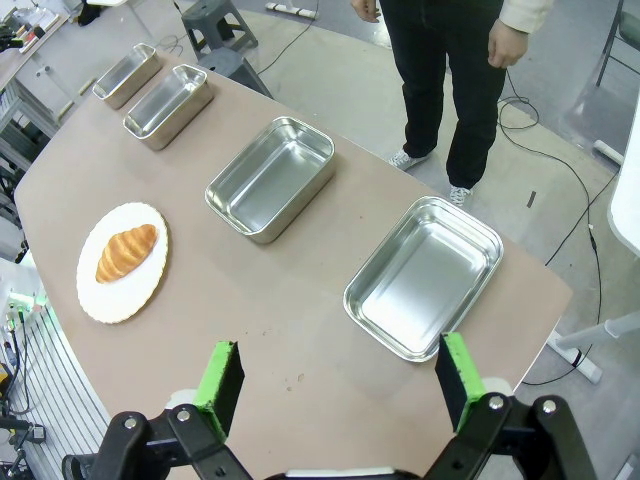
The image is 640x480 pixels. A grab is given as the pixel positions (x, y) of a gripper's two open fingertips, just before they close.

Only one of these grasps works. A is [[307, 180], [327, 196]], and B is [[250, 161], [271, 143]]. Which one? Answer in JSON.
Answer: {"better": "A", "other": "too_narrow"}

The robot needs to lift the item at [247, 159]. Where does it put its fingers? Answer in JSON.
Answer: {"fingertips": [[228, 241], [249, 218]]}

